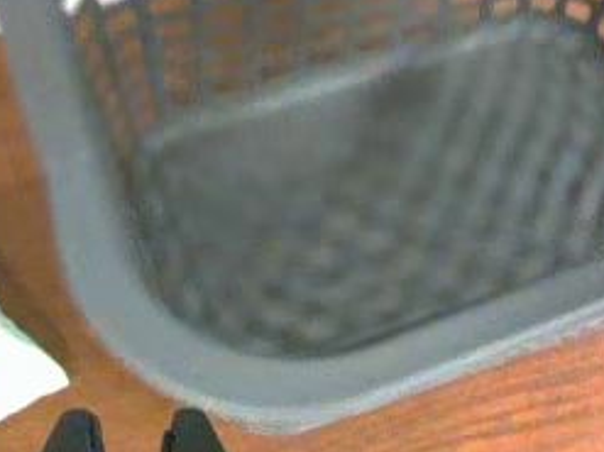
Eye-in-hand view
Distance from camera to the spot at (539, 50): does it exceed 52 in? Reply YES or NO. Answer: NO
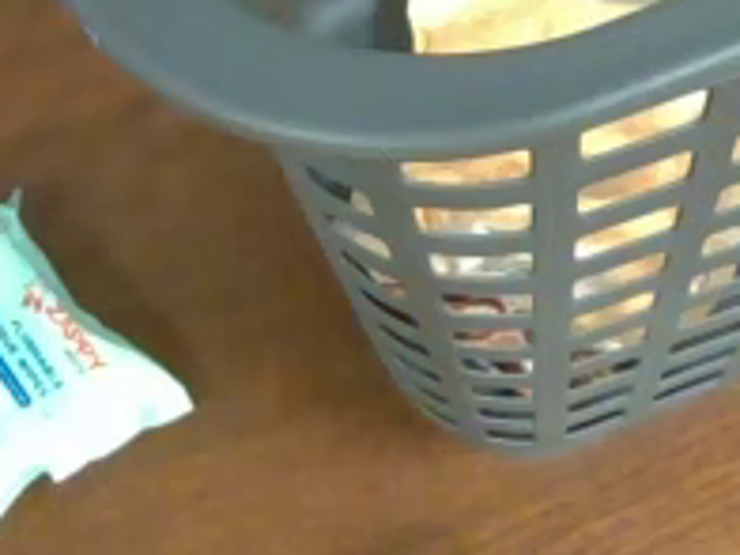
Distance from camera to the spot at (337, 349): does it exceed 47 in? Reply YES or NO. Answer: NO
